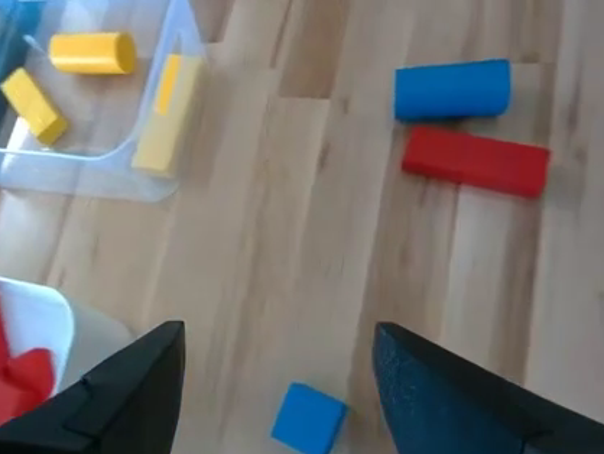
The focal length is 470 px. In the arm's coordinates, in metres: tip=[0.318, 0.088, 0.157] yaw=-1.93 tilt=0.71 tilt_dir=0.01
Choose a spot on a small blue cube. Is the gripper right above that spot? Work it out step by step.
Small blue cube: at (309, 418)
Where the gripper would land: (354, 385)
Error right in the image ≈ -0.021 m
Error up in the image ≈ -0.018 m
Image right, in the arm's axes = (cos(yaw), sin(yaw)) = (cos(-1.93), sin(-1.93)) = (-0.352, -0.936)
Image up, in the arm's axes = (-sin(yaw), cos(yaw)) = (0.936, -0.352)
Move = error right × image right + error up × image up = -0.021 × (-0.352, -0.936) + (-0.018) × (0.936, -0.352) = (-0.009, 0.026) m
New position = tip + move = (0.318, 0.088) + (-0.009, 0.026) = (0.309, 0.114) m
Distance to move = √((-0.009)² + 0.026²) = 0.028 m
Lined up (within 0.02 m)? 0.028 ≥ 0.02, so no
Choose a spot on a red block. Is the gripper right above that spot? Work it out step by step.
Red block: at (496, 165)
Where the gripper would land: (354, 385)
Error right in the image ≈ 0.088 m
Error up in the image ≈ 0.118 m
Image right, in the arm's axes = (cos(yaw), sin(yaw)) = (cos(-1.93), sin(-1.93)) = (-0.352, -0.936)
Image up, in the arm's axes = (-sin(yaw), cos(yaw)) = (0.936, -0.352)
Move = error right × image right + error up × image up = 0.088 × (-0.352, -0.936) + 0.118 × (0.936, -0.352) = (0.079, -0.124) m
New position = tip + move = (0.318, 0.088) + (0.079, -0.124) = (0.397, -0.036) m
Distance to move = √(0.079² + (-0.124)²) = 0.147 m
Lined up (within 0.02 m)? 0.147 ≥ 0.02, so no
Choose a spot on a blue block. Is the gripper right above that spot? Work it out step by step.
Blue block: at (461, 88)
Where the gripper would land: (354, 385)
Error right in the image ≈ 0.075 m
Error up in the image ≈ 0.163 m
Image right, in the arm's axes = (cos(yaw), sin(yaw)) = (cos(-1.93), sin(-1.93)) = (-0.352, -0.936)
Image up, in the arm's axes = (-sin(yaw), cos(yaw)) = (0.936, -0.352)
Move = error right × image right + error up × image up = 0.075 × (-0.352, -0.936) + 0.163 × (0.936, -0.352) = (0.126, -0.128) m
New position = tip + move = (0.318, 0.088) + (0.126, -0.128) = (0.444, -0.040) m
Distance to move = √(0.126² + (-0.128)²) = 0.180 m
Lined up (within 0.02 m)? 0.180 ≥ 0.02, so no
